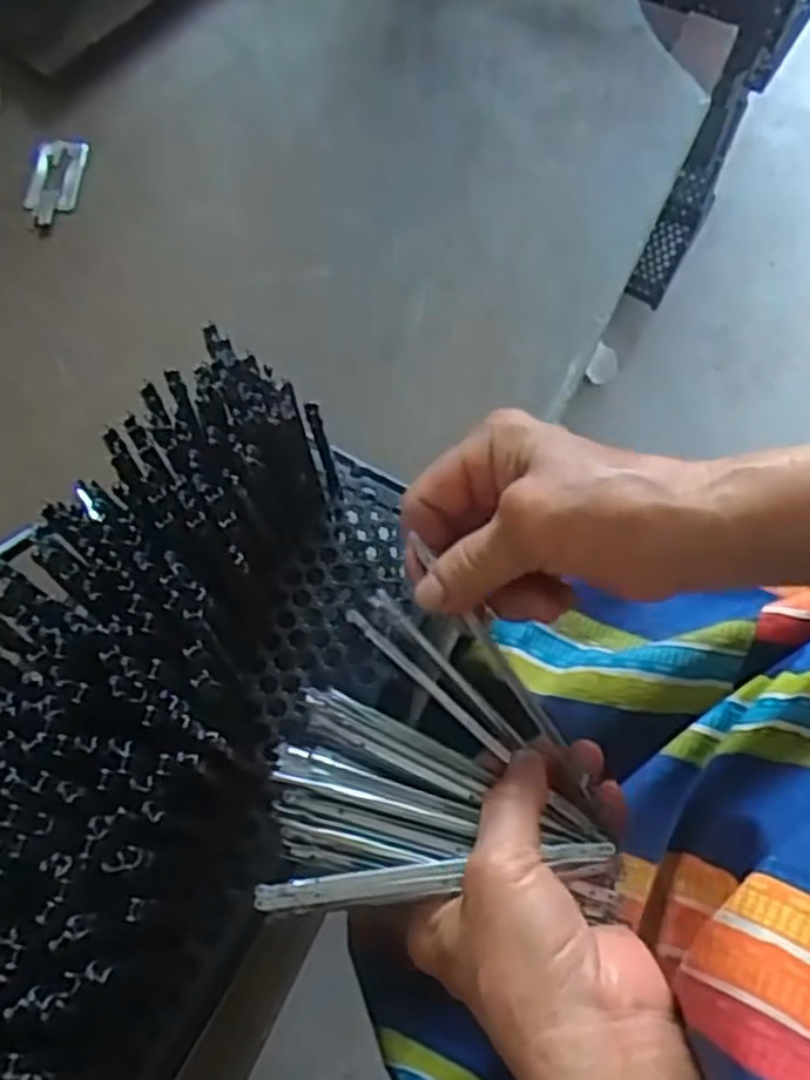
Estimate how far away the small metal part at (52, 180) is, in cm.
54.9
